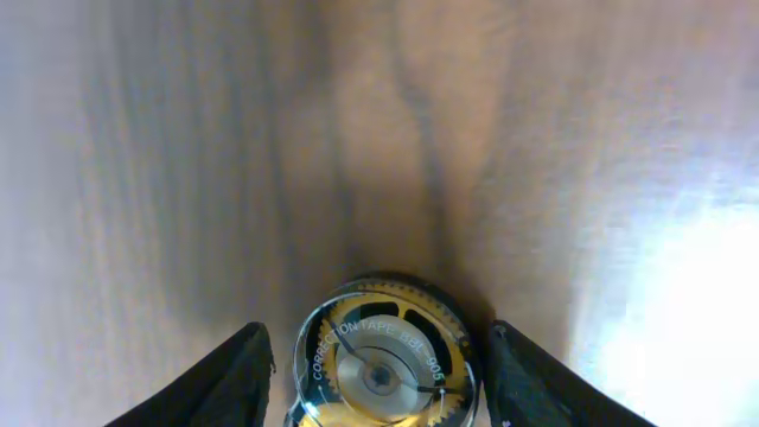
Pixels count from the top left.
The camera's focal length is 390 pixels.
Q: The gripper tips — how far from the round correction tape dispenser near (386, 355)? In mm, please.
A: 8
